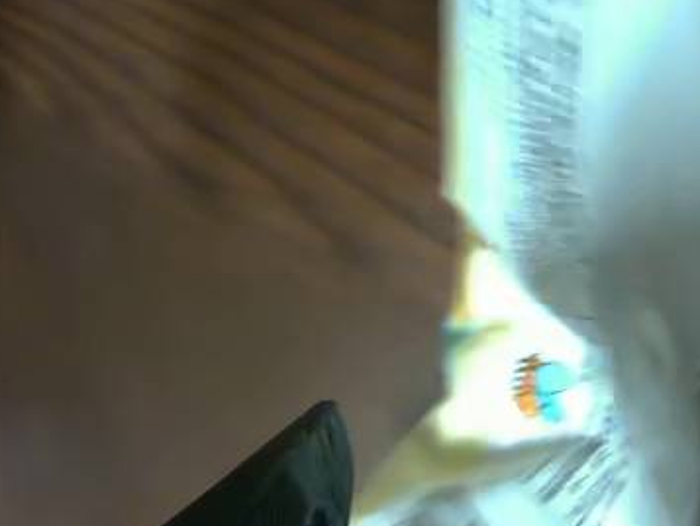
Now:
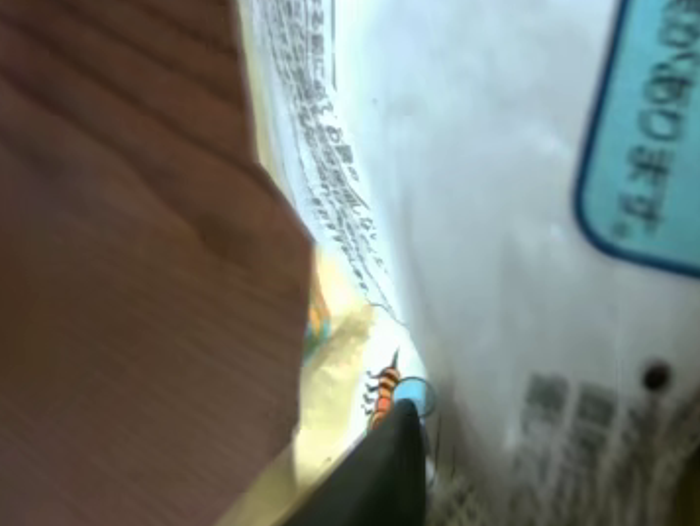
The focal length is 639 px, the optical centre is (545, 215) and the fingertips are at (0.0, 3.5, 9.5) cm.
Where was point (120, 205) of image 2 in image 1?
[267, 220]
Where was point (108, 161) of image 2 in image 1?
[257, 184]
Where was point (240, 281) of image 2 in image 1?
[373, 289]
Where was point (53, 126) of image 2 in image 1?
[210, 151]
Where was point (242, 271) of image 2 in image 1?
[374, 281]
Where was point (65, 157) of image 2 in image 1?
[218, 177]
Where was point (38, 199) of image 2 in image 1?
[190, 210]
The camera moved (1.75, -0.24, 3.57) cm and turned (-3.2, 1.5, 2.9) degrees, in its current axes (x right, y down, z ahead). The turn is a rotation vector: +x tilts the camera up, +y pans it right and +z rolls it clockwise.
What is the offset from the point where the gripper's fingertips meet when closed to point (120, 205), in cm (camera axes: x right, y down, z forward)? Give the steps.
Match in image 1: (267, 220)
Lens distortion: small
With the camera's turn undone = (267, 220) rotated by (3.2, -1.5, -2.9) degrees = (246, 199)
Disparity in x = 246 − 120 = 126 px
Pixels from centre = 246 − 545 = -299 px
Depth = (focal length × move right − pixels from centre × move ahead) ÷ disparity = (639 × 1.75 − (-299) × 3.57) ÷ 126 = (1118.25 − (-1067.43)) ÷ 126 = 2185.68 ÷ 126 = 17.3 cm
Right of the camera = (x − centre x) × depth ÷ focal length = (120 − 545) × 17.3 ÷ 639 = -11.5 cm
Down from the camera = (y − centre y) × depth ÷ focal length = (205 − 215) × 17.3 ÷ 639 = -0.3 cm
Offset = (right, down, depth) − fingertips = (-11.5, -0.3, 17.3) − (0.0, 3.5, 9.5) = (-11.5, -3.8, 7.8) cm
Between the fingers? no
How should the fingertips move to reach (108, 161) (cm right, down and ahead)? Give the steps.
Match in image 1: (257, 184)
Lens distortion: small
With the camera's turn undone = (257, 184) rotated by (3.2, -1.5, -2.9) degrees = (233, 163)
Disparity in x = 233 − 108 = 125 px
Pixels from centre = 233 − 545 = -312 px
Depth = (focal length × move right − pixels from centre × move ahead) ÷ disparity = (639 × 1.75 − (-312) × 3.57) ÷ 125 = (1118.25 − (-1113.84)) ÷ 125 = 2232.09 ÷ 125 = 17.9 cm
Right of the camera = (x − centre x) × depth ÷ focal length = (108 − 545) × 17.9 ÷ 639 = -12.2 cm
Down from the camera = (y − centre y) × depth ÷ focal length = (161 − 215) × 17.9 ÷ 639 = -1.5 cm
Offset = (right, down, depth) − fingertips = (-12.2, -1.5, 17.9) − (0.0, 3.5, 9.5) = (-12.2, -5.0, 8.4) cm
Between the fingers? no
